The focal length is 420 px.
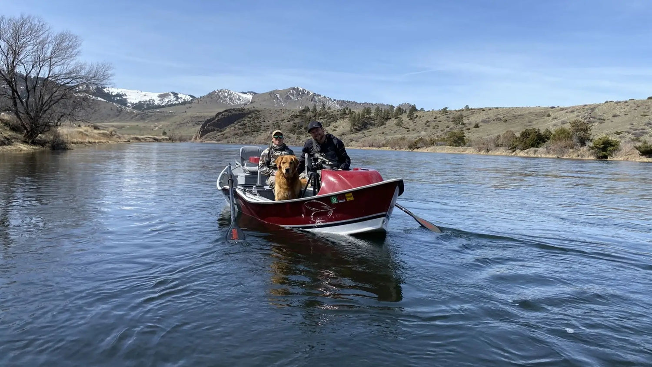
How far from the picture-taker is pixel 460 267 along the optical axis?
6695 millimetres

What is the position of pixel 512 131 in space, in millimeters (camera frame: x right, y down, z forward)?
(25812, -7122, 58750)

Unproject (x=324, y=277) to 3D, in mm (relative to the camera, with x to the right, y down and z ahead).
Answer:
(-22, 1345, 6102)

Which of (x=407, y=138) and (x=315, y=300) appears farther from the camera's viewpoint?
(x=407, y=138)

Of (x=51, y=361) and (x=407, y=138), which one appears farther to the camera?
(x=407, y=138)

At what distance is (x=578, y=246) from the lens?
317 inches

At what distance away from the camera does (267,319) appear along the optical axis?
4.62m

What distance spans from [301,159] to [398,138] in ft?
214

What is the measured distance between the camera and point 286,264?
674 centimetres

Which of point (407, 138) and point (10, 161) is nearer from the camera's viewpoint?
point (10, 161)

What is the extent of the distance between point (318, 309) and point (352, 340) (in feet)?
2.71

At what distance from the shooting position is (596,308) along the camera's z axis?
506cm

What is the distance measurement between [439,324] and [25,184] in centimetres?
1505

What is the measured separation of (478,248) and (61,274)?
6.80m

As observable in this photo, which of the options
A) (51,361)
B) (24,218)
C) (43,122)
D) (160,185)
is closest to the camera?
(51,361)

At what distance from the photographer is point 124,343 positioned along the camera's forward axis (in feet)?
13.0

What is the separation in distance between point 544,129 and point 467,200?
53.1 meters

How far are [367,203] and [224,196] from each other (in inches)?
219

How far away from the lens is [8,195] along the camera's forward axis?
12.2 metres

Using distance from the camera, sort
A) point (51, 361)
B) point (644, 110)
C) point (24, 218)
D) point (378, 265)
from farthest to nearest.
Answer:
point (644, 110) → point (24, 218) → point (378, 265) → point (51, 361)

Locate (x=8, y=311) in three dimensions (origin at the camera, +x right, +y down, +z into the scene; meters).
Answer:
(-3.38, 1.36, 4.53)

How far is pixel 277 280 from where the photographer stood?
593 cm

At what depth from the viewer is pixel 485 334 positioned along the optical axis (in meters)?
4.32
